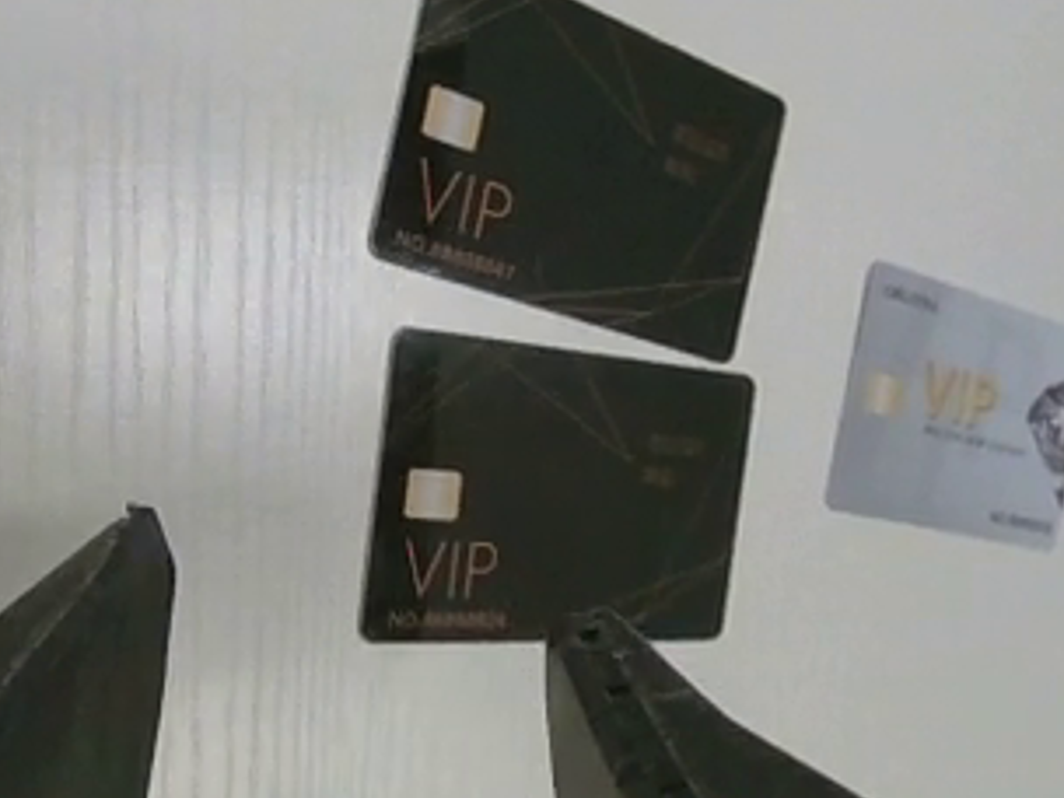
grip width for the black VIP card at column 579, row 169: 5.2 cm
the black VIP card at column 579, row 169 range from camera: 24.2 cm
